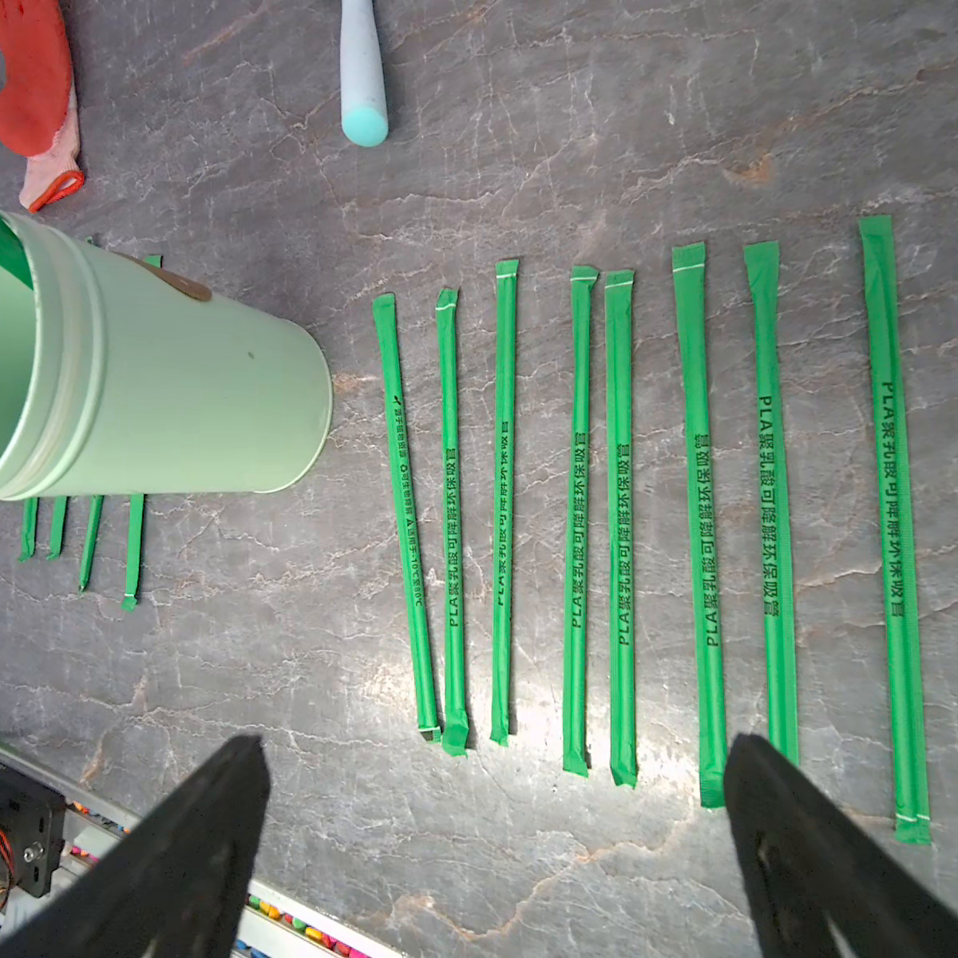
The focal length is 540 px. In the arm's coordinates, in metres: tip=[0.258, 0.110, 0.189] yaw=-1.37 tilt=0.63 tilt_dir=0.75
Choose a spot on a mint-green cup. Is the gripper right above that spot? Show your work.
Mint-green cup: pixel (89, 384)
Going straight down, the gripper lands at: (622, 605)
Offset right in the picture ≈ -0.177 m
Offset up in the picture ≈ 0.084 m
Picture right, in the arm's axes = (cos(yaw), sin(yaw)) = (cos(-1.37), sin(-1.37)) = (0.199, -0.980)
Picture up, in the arm's axes = (-sin(yaw), cos(yaw)) = (0.980, 0.199)
Move = offset right * picture right + offset up * picture up = -0.177 * (0.199, -0.980) + 0.084 * (0.980, 0.199) = (0.047, 0.190) m
Goal = tip + move = (0.258, 0.110) + (0.047, 0.190) = (0.305, 0.300) m
Distance to move = sqrt(0.047^2 + 0.190^2) = 0.196 m
Lined up (within 0.02 m)? 0.196 >= 0.02, so no
